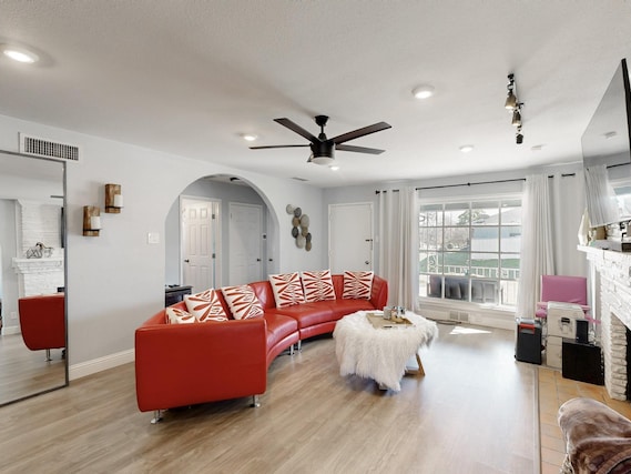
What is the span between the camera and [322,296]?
4588mm

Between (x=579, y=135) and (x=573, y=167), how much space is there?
1433mm

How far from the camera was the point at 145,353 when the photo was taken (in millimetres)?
2190

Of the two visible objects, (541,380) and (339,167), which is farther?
(339,167)

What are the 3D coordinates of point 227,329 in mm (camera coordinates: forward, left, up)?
(2361, 653, -683)

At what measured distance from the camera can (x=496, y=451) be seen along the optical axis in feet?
6.79

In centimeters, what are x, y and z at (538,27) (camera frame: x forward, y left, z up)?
(154, -106, 100)

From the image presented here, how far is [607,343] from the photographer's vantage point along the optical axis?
110 inches

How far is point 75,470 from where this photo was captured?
1.87 metres

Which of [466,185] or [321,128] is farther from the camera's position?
[466,185]

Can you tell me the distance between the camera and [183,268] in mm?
6042

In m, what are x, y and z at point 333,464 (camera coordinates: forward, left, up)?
(1.94, -0.11, -1.38)

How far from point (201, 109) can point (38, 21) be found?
3.67 feet

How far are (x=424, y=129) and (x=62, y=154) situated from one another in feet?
11.2

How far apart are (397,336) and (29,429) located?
9.59 feet

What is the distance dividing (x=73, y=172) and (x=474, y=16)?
3504 millimetres

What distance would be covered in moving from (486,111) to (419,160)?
1.62 metres

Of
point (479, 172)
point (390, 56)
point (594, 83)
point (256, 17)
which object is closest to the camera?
point (256, 17)

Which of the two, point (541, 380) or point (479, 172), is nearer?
point (541, 380)

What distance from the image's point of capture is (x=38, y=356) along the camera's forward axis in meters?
2.91

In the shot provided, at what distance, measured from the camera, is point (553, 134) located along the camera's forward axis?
319 cm

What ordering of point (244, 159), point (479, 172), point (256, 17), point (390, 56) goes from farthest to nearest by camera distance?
1. point (479, 172)
2. point (244, 159)
3. point (390, 56)
4. point (256, 17)

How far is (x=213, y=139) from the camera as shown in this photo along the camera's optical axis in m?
3.30
